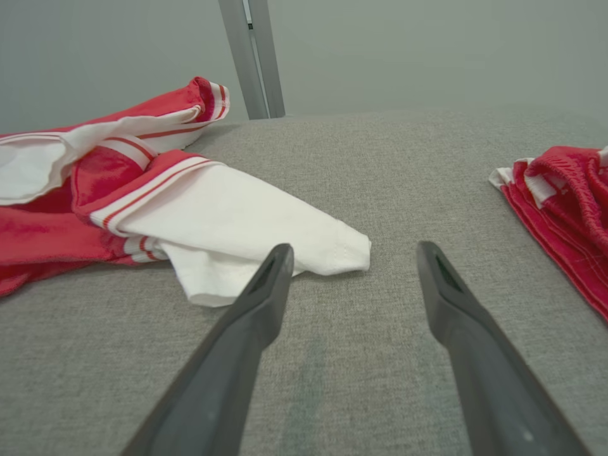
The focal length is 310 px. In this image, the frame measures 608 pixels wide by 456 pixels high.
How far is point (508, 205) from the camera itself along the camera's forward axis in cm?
19.2

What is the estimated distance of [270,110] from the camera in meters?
0.641

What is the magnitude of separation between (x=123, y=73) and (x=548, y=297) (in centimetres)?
70.5

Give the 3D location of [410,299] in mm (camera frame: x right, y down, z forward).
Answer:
(53, 36, 150)

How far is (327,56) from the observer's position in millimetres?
564

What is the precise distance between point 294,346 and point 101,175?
14.9 cm

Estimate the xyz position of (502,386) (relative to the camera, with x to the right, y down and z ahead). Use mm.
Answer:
(41, 33, 59)

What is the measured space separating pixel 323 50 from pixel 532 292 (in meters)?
0.550

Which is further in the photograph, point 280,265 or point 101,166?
point 101,166

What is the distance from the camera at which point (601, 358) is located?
0.387ft

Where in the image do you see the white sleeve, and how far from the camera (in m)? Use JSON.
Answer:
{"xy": [235, 221], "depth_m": 0.168}

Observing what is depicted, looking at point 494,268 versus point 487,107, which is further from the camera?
point 487,107

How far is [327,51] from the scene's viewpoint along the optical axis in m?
0.558

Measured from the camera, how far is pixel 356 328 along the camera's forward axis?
0.143 m

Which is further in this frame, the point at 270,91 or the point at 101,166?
the point at 270,91

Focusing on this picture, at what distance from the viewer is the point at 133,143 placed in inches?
8.72

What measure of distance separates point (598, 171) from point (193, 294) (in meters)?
0.224

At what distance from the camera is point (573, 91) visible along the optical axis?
0.564 m
